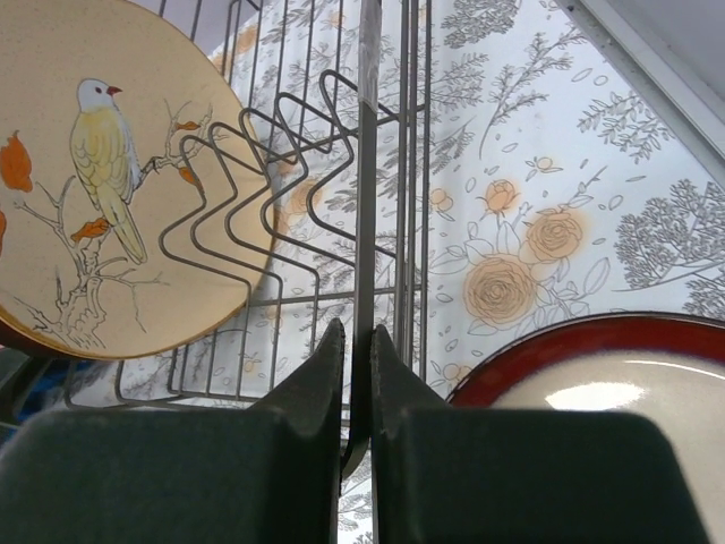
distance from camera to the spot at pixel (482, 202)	26.1 centimetres
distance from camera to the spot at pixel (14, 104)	21.5 centimetres
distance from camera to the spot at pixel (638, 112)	23.2 centimetres
